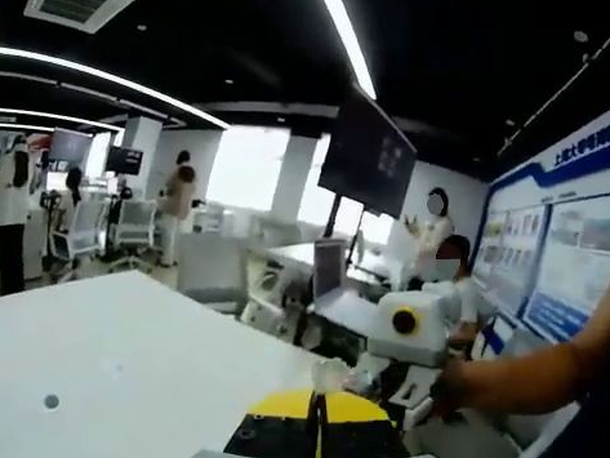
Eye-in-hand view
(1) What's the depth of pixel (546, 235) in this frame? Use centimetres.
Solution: Approx. 163.9 centimetres.
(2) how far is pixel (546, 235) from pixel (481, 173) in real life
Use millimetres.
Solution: Approx. 2683 millimetres.
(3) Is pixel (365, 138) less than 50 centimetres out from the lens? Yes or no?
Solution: No.
